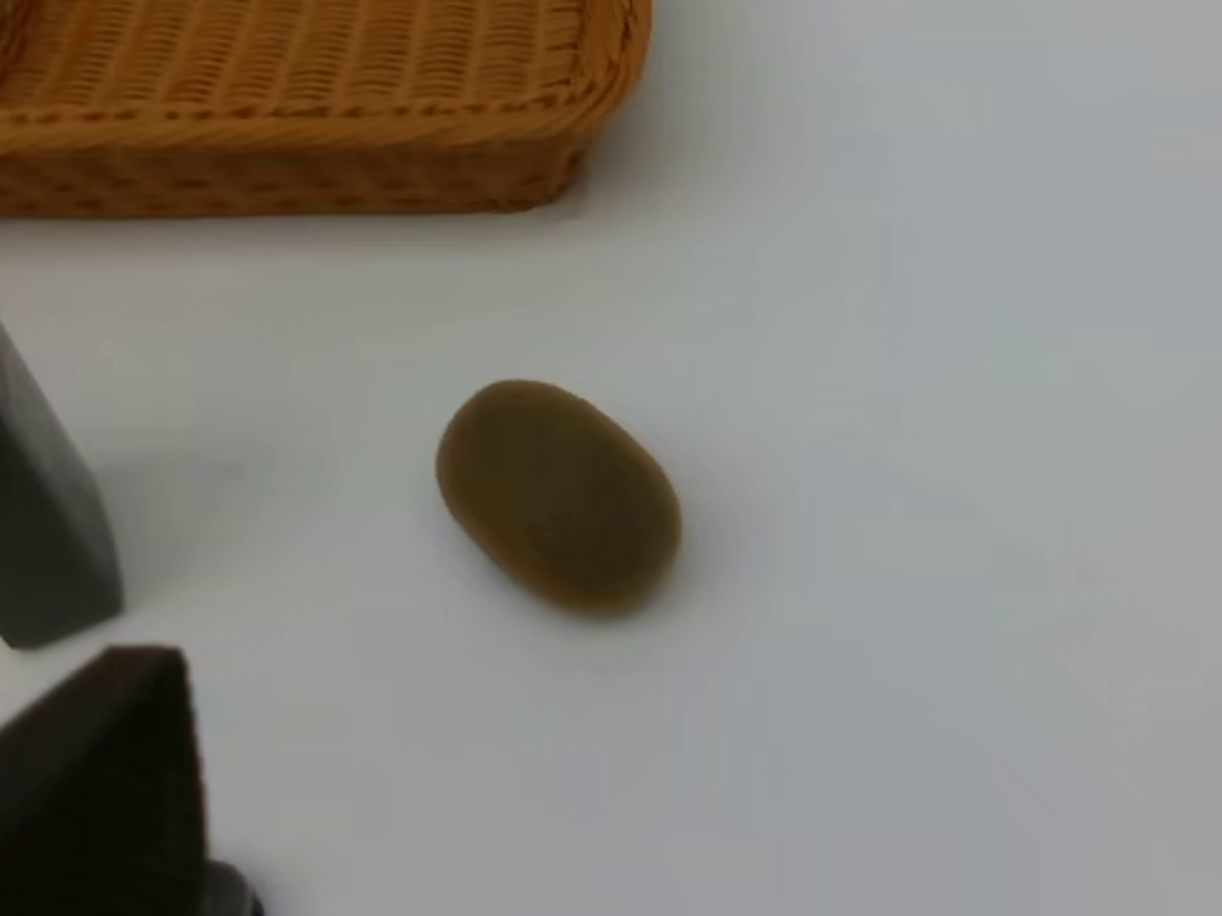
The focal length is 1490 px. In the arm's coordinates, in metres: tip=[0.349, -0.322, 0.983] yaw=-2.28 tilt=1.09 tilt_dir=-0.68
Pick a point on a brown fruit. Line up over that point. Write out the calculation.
Brown fruit: at (558, 494)
Spot straight below the gripper: below the picture
Error right in the picture ≈ -0.046 m
Error up in the picture ≈ 0.186 m
Picture right, in the arm's axes = (cos(yaw), sin(yaw)) = (cos(-2.28), sin(-2.28)) = (-0.651, -0.759)
Picture up, in the arm's axes = (-sin(yaw), cos(yaw)) = (0.759, -0.651)
Move = error right · picture right + error up · picture up = -0.046 · (-0.651, -0.759) + 0.186 · (0.759, -0.651) = (0.171, -0.086) m
Goal = tip + move = (0.349, -0.322) + (0.171, -0.086) = (0.520, -0.408) m
Distance to move = √(0.171² + (-0.086)²) = 0.191 m
Lined up before moving (within 0.02 m)? 0.191 ≥ 0.02, so no
